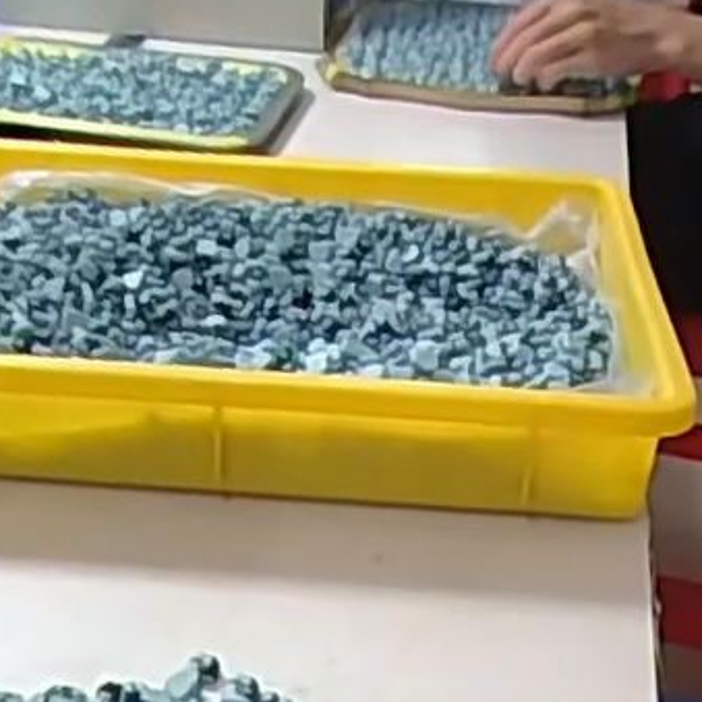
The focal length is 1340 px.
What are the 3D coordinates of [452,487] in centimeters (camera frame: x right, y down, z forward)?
(4.1, 5.5, 54.7)

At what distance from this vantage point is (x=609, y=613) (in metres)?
0.503

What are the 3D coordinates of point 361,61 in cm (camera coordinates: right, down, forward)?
(0.9, -24.0, 110.6)

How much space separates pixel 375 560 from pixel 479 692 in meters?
0.081

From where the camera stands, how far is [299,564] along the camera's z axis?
52.3 centimetres

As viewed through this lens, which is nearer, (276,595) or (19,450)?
(276,595)

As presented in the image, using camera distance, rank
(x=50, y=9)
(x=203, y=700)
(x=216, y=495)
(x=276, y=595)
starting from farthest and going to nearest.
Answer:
(x=50, y=9) → (x=216, y=495) → (x=276, y=595) → (x=203, y=700)

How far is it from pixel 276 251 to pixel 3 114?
33.0 centimetres

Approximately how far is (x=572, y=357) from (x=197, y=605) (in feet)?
0.688

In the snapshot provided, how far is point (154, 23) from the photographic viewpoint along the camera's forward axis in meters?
1.223

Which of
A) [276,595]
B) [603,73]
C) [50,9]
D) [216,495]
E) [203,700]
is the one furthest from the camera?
[50,9]

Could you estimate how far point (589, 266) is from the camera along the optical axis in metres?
0.690

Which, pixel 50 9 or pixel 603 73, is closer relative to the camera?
pixel 603 73

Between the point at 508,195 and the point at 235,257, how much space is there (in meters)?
0.154

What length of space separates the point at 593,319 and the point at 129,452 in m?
0.237

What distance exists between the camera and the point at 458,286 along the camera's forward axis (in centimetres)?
68.8

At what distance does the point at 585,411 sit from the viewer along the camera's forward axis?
0.517 metres

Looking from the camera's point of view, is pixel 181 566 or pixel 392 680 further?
pixel 181 566

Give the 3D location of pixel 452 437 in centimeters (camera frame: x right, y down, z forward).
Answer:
(4.0, 3.4, 52.9)

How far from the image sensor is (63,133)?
908 mm

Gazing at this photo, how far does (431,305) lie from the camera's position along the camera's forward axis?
0.675 meters

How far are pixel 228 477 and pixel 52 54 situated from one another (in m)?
0.608

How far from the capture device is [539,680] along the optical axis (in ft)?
1.547
